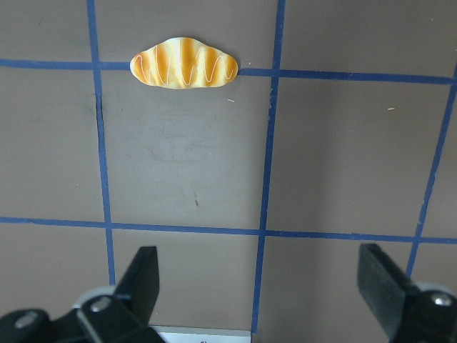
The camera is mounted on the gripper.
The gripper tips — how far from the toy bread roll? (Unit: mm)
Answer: Approximately 307 millimetres.
